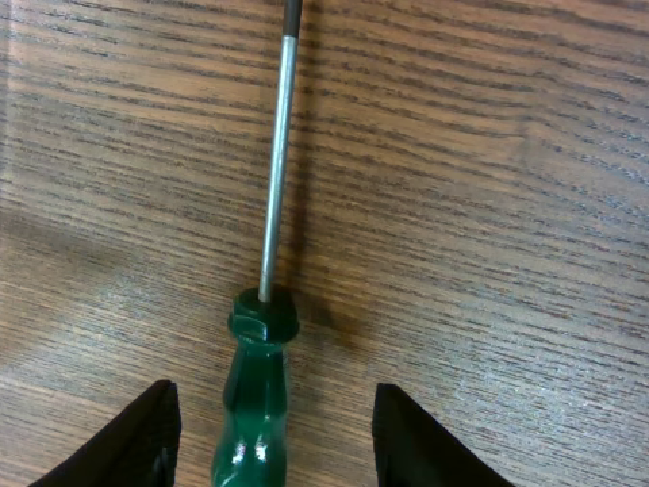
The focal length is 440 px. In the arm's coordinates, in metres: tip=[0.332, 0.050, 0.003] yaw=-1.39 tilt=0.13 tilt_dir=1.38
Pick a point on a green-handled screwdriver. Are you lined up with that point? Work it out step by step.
Green-handled screwdriver: at (258, 392)
Spot straight below the gripper: (279, 388)
Offset right in the picture ≈ -0.004 m
Offset up in the picture ≈ -0.001 m
Picture right, in the arm's axes = (cos(yaw), sin(yaw)) = (cos(-1.39), sin(-1.39)) = (0.180, -0.984)
Picture up, in the arm's axes = (-sin(yaw), cos(yaw)) = (0.984, 0.180)
Move = offset right × picture right + offset up × picture up = -0.004 × (0.180, -0.984) + (-0.001) × (0.984, 0.180) = (-0.002, 0.004) m
New position = tip + move = (0.332, 0.050) + (-0.002, 0.004) = (0.330, 0.054) m
Distance to move = √((-0.002)² + 0.004²) = 0.004 m
Lined up (within 0.02 m)? 0.004 < 0.02, so yes
